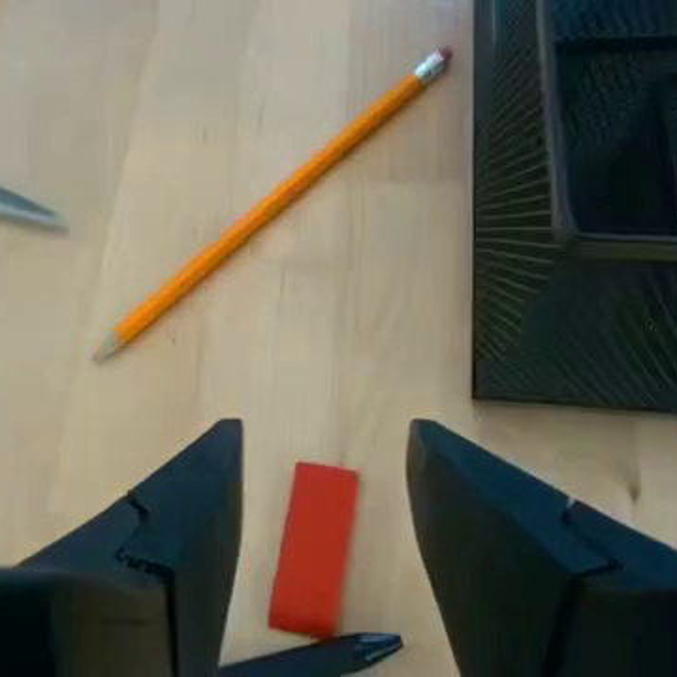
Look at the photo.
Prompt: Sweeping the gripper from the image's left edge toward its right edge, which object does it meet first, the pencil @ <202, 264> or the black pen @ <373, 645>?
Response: The pencil.

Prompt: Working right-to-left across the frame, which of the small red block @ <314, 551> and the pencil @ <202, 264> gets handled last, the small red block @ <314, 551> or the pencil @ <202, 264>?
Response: The pencil.

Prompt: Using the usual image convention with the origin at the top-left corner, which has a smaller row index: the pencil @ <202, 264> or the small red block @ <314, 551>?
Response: The pencil.

